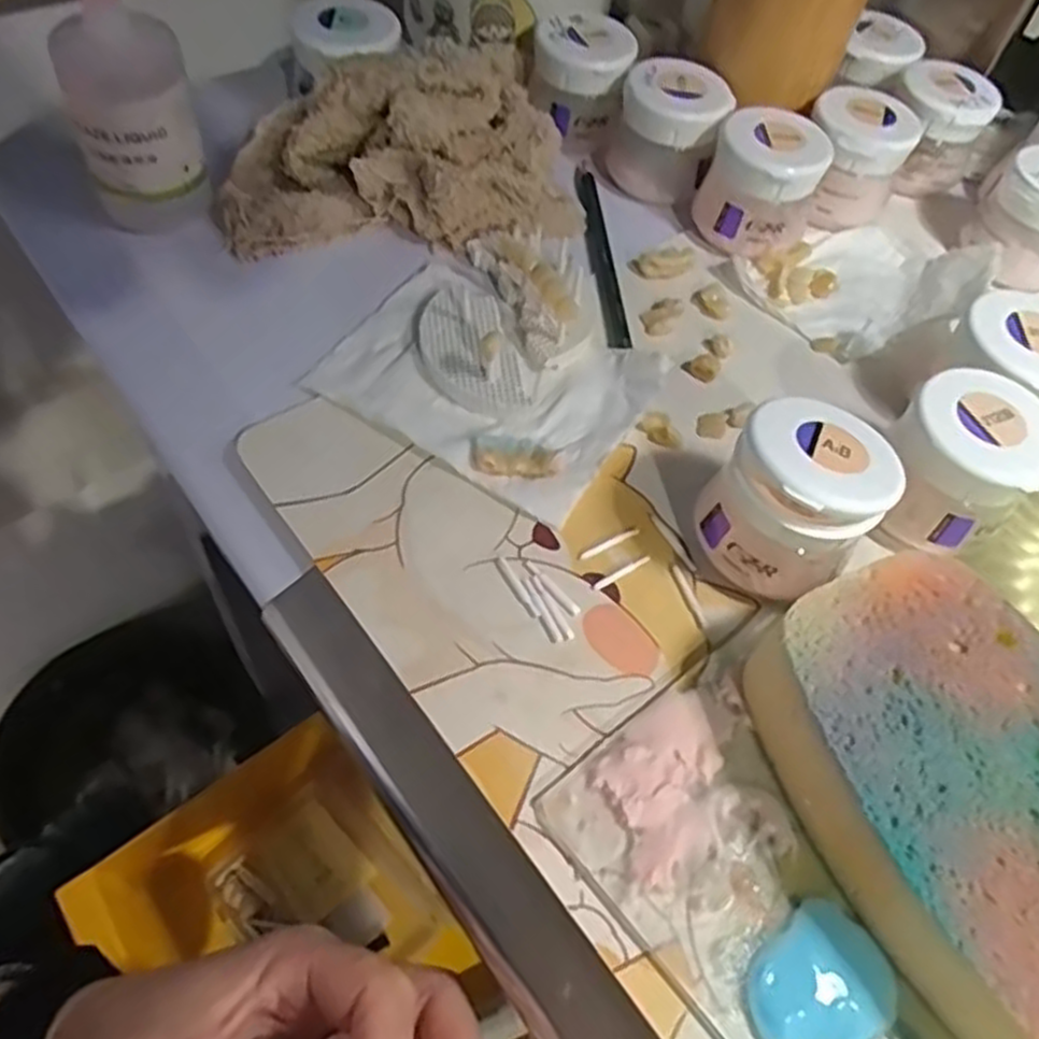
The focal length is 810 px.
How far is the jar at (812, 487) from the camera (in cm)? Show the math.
Edges: (858, 418), (723, 578)
Physical size ≈ 7.0 cm
Apparent size = √((858 − 723)² + (578 − 418)²) = 209 px
Distance = focal length × physical size ÷ apparent size = 810 × 7.0 ÷ 209 = 27.1 cm
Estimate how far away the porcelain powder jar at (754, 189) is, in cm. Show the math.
Edges: (785, 110), (730, 255)
Physical size ≈ 7.2 cm
Apparent size = √((785 − 730)² + (255 − 110)²) = 155 px
Distance = focal length × physical size ÷ apparent size = 810 × 7.2 ÷ 155 = 37.6 cm
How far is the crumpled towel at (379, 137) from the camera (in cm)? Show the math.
Edges: (218, 195), (560, 151)
Physical size ≈ 15.3 cm
Apparent size = √((560 − 218)² + (195 − 151)²) = 345 px
Distance = focal length × physical size ÷ apparent size = 810 × 15.3 ÷ 345 = 35.9 cm
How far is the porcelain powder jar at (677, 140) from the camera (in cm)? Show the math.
Edges: (700, 64), (633, 197)
Physical size ≈ 7.3 cm
Apparent size = √((700 − 633)² + (197 − 64)²) = 149 px
Distance = focal length × physical size ÷ apparent size = 810 × 7.3 ÷ 149 = 39.7 cm
